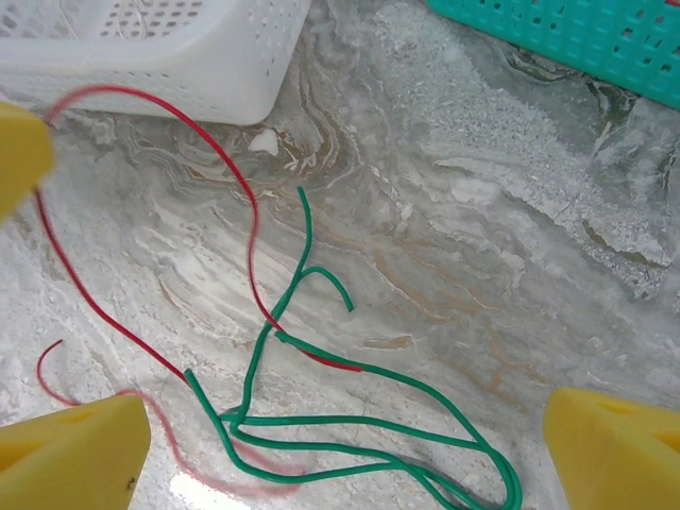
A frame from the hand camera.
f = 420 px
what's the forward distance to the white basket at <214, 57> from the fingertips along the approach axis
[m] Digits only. 0.123
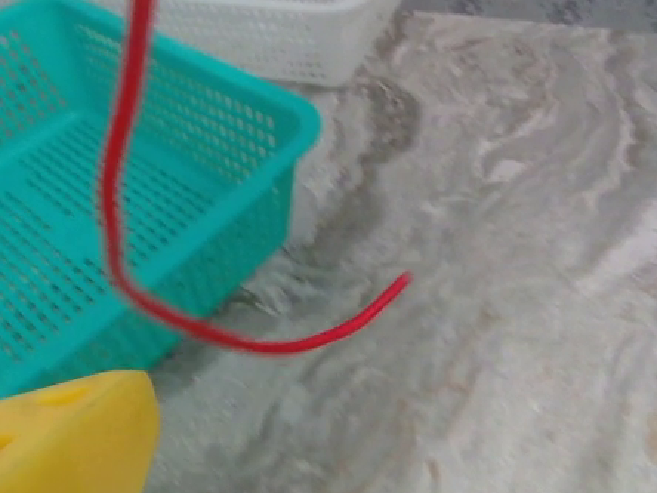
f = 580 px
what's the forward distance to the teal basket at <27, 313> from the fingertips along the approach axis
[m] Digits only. 0.244
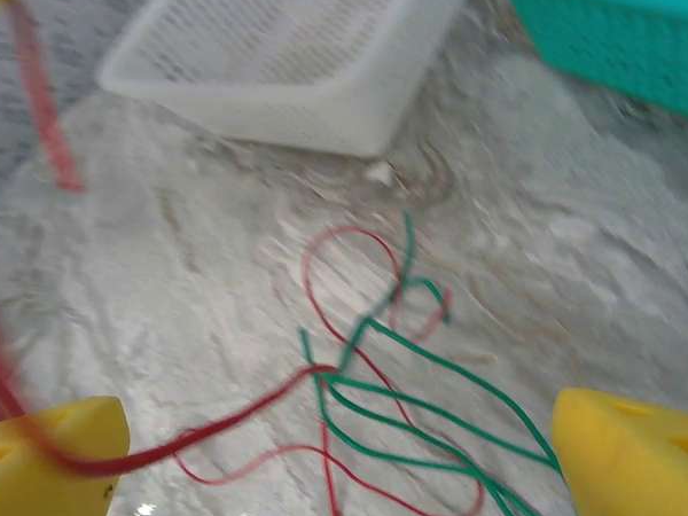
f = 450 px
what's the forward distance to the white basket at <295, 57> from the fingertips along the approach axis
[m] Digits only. 0.396
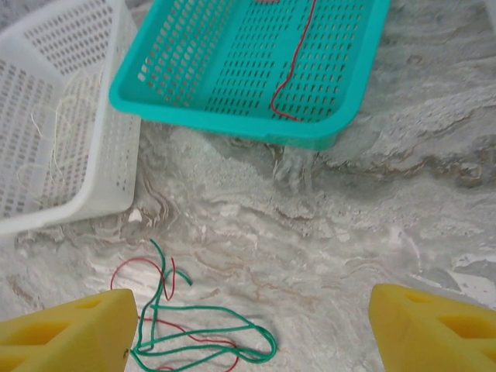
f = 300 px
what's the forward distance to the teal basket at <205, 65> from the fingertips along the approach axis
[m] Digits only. 0.376
